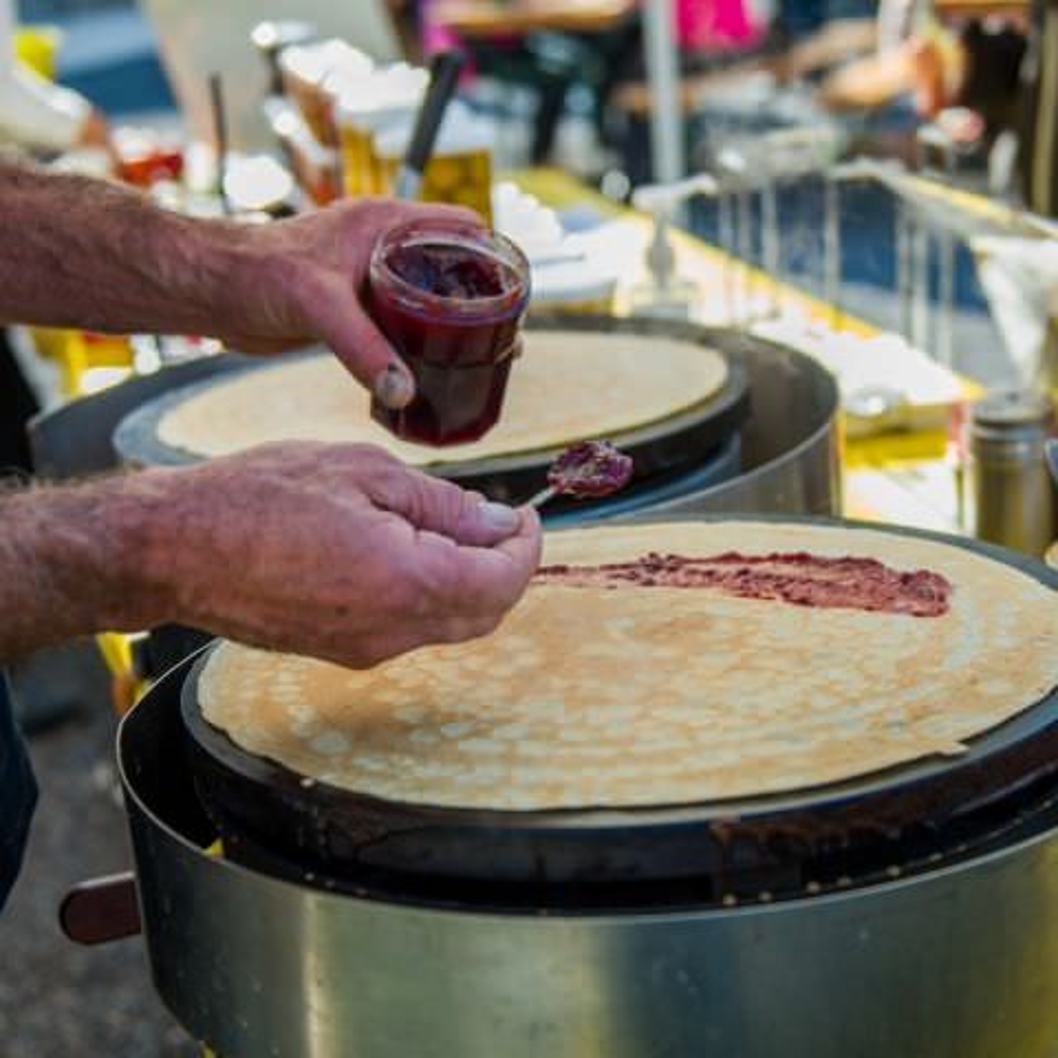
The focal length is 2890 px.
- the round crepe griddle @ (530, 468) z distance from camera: 1.63 metres
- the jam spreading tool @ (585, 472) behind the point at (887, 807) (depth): 0.21 metres
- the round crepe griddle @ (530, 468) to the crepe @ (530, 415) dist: 0.13 metres
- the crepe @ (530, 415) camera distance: 1.75 metres
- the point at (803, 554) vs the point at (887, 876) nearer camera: the point at (887, 876)
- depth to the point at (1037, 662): 1.30 metres
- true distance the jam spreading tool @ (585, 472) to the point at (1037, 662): 0.24 metres
